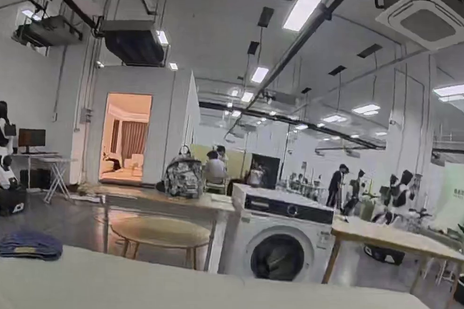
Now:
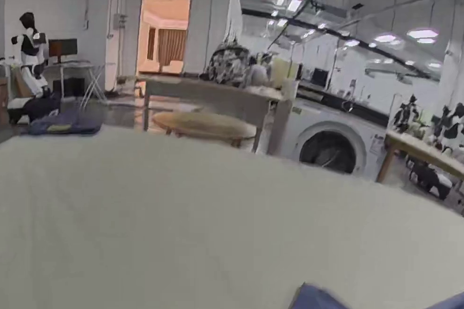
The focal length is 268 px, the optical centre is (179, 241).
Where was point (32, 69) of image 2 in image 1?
[1, 159]
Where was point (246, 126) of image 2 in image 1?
[200, 232]
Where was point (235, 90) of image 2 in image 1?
[188, 202]
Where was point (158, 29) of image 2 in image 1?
[122, 121]
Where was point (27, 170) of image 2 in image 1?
out of view
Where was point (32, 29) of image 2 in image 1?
[4, 120]
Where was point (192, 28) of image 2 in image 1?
[153, 122]
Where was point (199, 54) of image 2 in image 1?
[158, 149]
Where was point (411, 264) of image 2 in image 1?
out of view
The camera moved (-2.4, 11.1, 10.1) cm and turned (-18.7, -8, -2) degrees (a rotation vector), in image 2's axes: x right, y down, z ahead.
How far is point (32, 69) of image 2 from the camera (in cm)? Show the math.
Same point in image 1: (1, 159)
Lens distortion: too large to triangulate
Depth by eye ≈ 270.2 cm
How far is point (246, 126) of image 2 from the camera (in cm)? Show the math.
Same point in image 1: (200, 232)
Lens distortion: too large to triangulate
Depth by eye ≈ 162.1 cm
